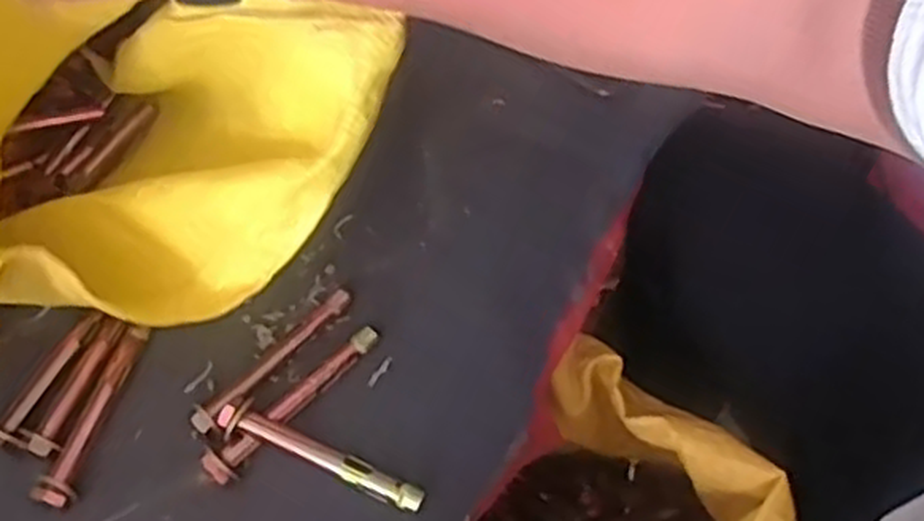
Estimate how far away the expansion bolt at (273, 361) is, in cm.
46.7
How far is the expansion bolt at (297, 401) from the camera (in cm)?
45.7
